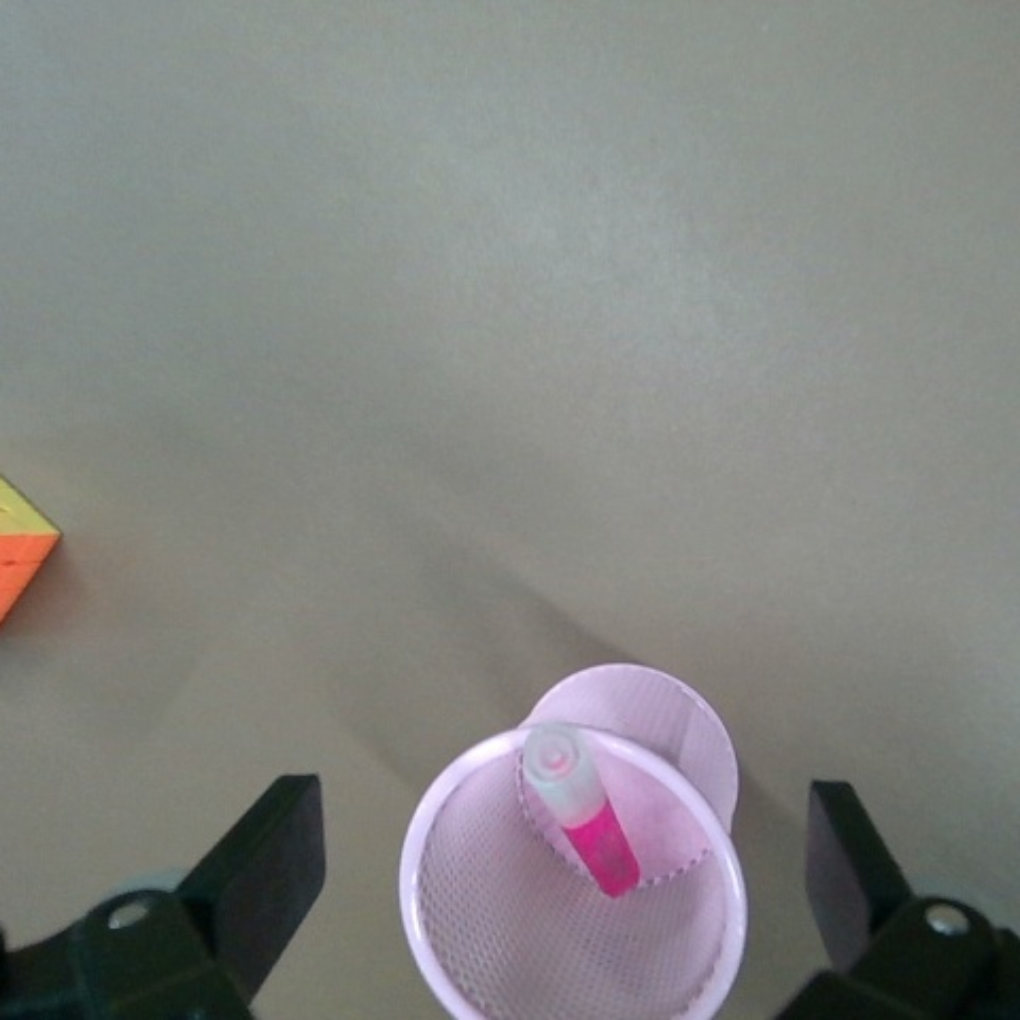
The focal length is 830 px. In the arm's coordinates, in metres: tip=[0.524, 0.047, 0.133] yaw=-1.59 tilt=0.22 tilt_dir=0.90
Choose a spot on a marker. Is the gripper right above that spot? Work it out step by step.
Marker: at (557, 763)
Where the gripper would land: (603, 778)
Gap right in the picture ~ -0.009 m
Gap up in the picture ~ 0.006 m
Picture right, in the arm's axes = (cos(yaw), sin(yaw)) = (cos(-1.59), sin(-1.59)) = (-0.019, -1.000)
Picture up, in the arm's axes = (-sin(yaw), cos(yaw)) = (1.000, -0.019)
Move = gap right * picture right + gap up * picture up = -0.009 * (-0.019, -1.000) + 0.006 * (1.000, -0.019) = (0.006, 0.009) m
Goal = tip + move = (0.524, 0.047) + (0.006, 0.009) = (0.530, 0.056) m
Distance to move = sqrt(0.006**2 + 0.009**2) = 0.011 m
Lined up (within 0.02 m)? 0.011 < 0.02, so yes
